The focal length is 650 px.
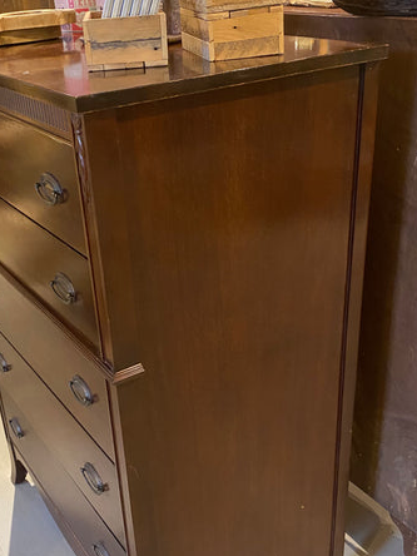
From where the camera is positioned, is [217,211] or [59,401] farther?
[59,401]

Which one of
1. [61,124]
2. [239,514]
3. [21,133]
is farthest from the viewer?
[239,514]

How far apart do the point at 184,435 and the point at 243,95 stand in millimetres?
515

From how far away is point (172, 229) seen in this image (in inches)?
34.3

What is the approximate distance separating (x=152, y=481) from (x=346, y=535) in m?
0.80

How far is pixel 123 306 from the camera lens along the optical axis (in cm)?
85

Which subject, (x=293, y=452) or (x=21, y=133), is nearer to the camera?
(x=21, y=133)

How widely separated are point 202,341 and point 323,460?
45 centimetres

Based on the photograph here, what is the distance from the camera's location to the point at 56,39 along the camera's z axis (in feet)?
4.34

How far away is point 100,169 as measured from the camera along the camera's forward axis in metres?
0.76

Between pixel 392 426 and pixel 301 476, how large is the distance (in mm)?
234

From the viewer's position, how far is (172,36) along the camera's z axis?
3.75ft

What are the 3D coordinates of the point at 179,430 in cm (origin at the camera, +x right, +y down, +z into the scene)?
(-5, 24, 100)

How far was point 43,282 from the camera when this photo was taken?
3.47 feet

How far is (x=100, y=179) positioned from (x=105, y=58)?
21cm

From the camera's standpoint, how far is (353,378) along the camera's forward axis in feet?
3.98

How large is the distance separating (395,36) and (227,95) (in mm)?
378

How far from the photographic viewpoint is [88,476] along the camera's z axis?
3.59 feet

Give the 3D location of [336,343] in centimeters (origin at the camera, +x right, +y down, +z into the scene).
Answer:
(23, 12, 115)

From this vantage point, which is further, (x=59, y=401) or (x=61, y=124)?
(x=59, y=401)

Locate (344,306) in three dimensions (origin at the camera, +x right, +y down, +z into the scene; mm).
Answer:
(235, 50, 1133)

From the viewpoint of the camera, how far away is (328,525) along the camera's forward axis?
4.35 feet

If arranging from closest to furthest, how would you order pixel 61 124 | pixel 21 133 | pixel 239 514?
pixel 61 124 → pixel 21 133 → pixel 239 514
